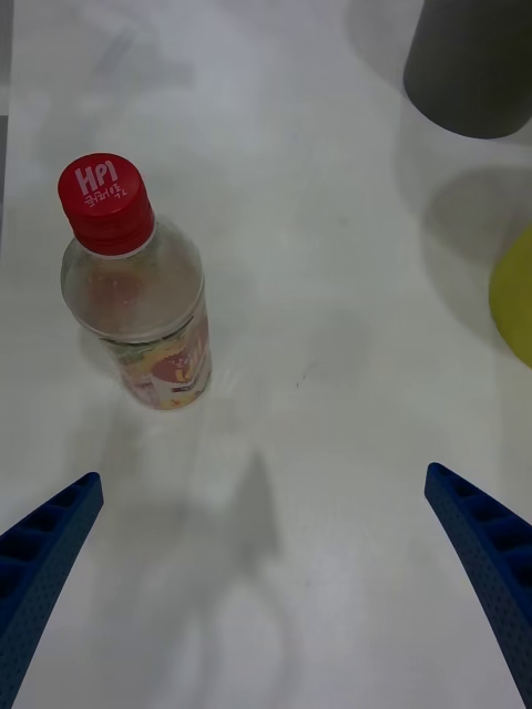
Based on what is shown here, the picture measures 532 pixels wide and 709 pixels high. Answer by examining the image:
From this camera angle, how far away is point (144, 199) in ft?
0.525

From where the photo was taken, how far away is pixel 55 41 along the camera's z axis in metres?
0.461

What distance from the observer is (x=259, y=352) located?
0.358 metres

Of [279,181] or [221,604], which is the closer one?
[221,604]

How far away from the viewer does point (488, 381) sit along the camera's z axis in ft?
1.207

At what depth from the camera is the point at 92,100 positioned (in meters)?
0.438

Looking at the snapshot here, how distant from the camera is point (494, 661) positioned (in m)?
0.292

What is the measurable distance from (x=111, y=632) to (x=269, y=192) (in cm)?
37.9

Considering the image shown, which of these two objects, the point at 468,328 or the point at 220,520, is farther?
the point at 468,328

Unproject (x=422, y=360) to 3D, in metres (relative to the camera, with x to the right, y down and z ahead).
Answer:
(0.137, 0.002, 0.368)

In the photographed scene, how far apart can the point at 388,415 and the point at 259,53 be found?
0.426m

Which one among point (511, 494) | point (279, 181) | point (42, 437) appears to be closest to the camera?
point (42, 437)

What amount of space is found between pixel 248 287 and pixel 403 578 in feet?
0.839

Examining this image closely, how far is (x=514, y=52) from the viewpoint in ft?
1.258

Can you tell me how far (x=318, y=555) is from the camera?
307 millimetres

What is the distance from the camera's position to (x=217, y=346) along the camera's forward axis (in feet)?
1.170

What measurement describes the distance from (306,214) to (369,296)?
0.101 m

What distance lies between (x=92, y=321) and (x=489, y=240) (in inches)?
15.21

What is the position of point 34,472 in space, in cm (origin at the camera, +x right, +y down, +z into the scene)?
(-16.0, 8.1, 30.5)

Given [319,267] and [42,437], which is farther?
[319,267]

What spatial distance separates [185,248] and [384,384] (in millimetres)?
218

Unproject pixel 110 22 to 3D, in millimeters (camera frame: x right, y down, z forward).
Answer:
(-169, -376, 481)

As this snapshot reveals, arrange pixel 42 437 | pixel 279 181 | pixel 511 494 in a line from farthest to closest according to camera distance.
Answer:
pixel 279 181 > pixel 511 494 > pixel 42 437
